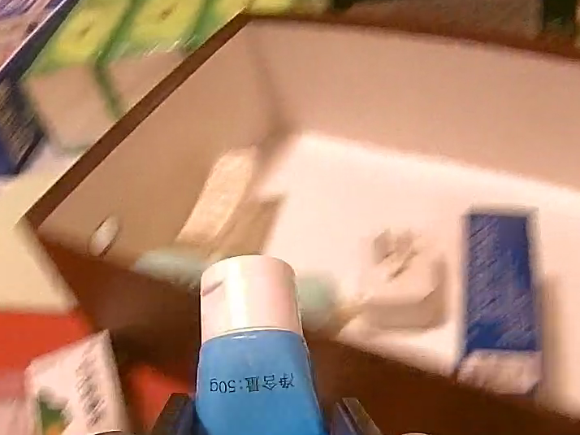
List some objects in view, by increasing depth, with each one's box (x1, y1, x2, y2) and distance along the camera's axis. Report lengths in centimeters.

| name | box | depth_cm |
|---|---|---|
| blue box | [456, 211, 543, 395] | 25.8 |
| white charger | [356, 229, 447, 330] | 33.9 |

